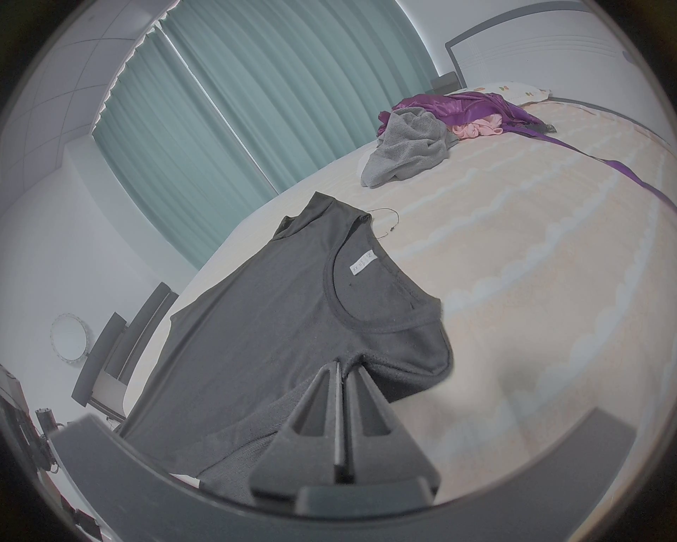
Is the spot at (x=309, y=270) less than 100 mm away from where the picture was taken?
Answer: Nope
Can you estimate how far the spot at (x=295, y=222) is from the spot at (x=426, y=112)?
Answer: 354 mm
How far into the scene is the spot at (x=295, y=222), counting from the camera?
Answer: 389 mm
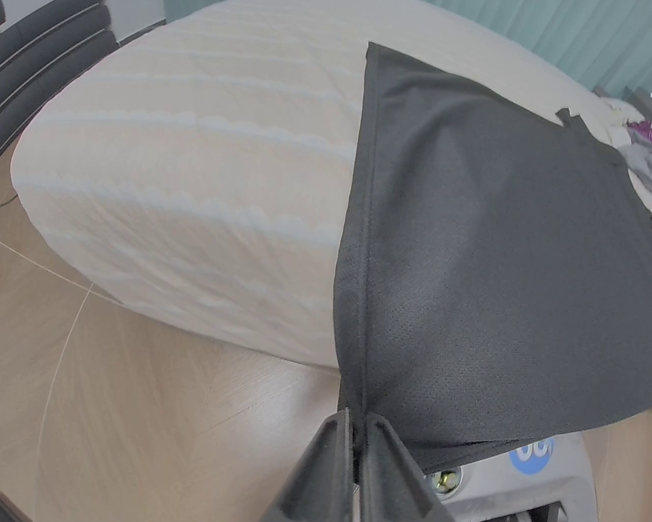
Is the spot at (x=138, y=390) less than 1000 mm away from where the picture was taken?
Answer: Yep
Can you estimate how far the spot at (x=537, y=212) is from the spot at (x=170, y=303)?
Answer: 431 mm
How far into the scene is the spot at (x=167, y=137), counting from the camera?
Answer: 198 mm
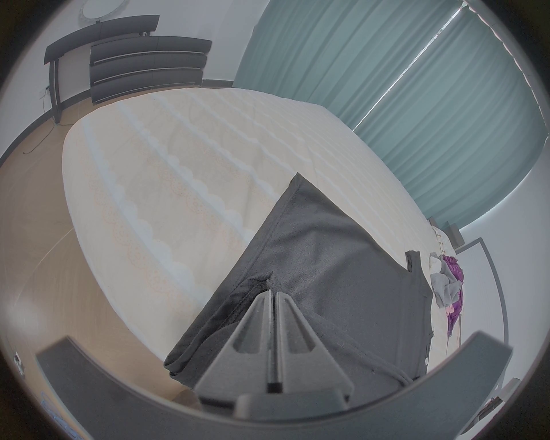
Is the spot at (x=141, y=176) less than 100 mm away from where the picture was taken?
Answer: Nope
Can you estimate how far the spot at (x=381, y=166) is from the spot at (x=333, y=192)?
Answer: 865 mm
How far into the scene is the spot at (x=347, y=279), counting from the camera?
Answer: 190 mm
